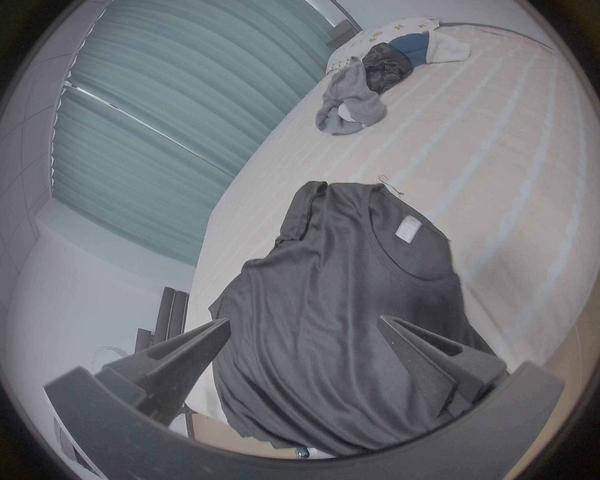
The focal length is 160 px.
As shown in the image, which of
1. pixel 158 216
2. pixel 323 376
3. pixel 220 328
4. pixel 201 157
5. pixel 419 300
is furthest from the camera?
pixel 158 216

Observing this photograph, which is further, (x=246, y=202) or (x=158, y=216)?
(x=158, y=216)

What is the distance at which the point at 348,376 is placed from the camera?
0.150 meters

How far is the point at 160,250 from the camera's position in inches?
75.59

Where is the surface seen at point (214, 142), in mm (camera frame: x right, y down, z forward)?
(-782, -902, 1244)

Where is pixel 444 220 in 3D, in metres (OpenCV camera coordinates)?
(0.169, -0.024, 0.149)

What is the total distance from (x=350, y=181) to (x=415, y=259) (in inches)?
7.27

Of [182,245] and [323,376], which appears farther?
[182,245]

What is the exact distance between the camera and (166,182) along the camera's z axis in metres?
1.341

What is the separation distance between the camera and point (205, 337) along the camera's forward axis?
0.211 feet

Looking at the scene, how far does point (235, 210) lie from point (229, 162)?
97.1 cm

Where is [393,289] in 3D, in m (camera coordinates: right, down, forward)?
(0.106, 0.056, 0.162)

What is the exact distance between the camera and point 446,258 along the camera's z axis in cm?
13.1

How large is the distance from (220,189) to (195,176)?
0.976ft

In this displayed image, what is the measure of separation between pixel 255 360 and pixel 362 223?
31.4 centimetres

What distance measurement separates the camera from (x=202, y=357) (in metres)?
0.058

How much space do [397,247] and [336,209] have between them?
0.120m

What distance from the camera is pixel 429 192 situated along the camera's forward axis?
171 mm

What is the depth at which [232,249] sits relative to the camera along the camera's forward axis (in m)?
0.569

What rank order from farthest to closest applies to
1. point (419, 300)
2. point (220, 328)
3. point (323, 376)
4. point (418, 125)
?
point (418, 125) > point (323, 376) > point (419, 300) > point (220, 328)

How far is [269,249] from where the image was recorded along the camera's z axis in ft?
1.264

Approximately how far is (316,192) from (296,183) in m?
0.138

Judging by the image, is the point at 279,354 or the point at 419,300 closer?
the point at 419,300
